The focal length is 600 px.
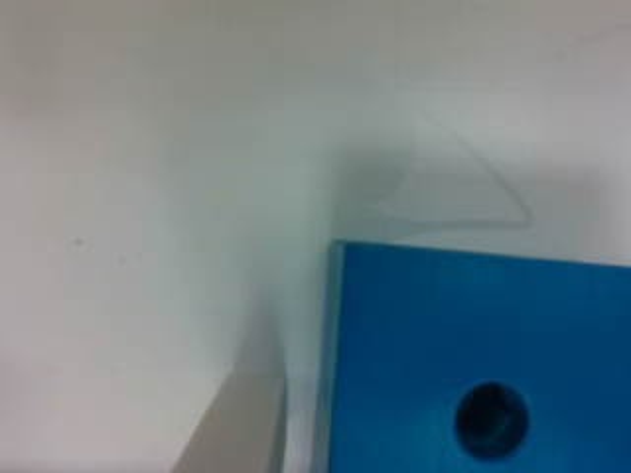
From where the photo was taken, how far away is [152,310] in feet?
0.500

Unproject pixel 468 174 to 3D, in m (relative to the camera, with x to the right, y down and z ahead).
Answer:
(0.040, -0.016, 0.160)

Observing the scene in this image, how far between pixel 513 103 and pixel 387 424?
89 mm

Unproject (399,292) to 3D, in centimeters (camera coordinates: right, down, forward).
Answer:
(1.7, 1.2, 12.7)

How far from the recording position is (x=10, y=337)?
0.489ft

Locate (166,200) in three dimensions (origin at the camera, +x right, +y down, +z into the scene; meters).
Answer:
(-0.038, -0.009, 0.152)

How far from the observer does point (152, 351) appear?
0.153 metres

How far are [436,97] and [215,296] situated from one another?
3.03 inches

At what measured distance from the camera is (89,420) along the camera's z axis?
0.497 feet

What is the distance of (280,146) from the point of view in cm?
15.4

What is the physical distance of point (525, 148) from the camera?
0.528 ft

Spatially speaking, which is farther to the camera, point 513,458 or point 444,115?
point 444,115

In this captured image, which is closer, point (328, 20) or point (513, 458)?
point (513, 458)

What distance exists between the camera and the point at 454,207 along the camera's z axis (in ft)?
0.524

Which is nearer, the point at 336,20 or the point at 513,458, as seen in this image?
the point at 513,458

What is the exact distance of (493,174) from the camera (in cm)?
16.0

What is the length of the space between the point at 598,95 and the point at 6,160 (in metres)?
0.152

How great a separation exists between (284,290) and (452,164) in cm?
5.5

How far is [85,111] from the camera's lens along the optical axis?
0.149 metres

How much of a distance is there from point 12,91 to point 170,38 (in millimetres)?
40
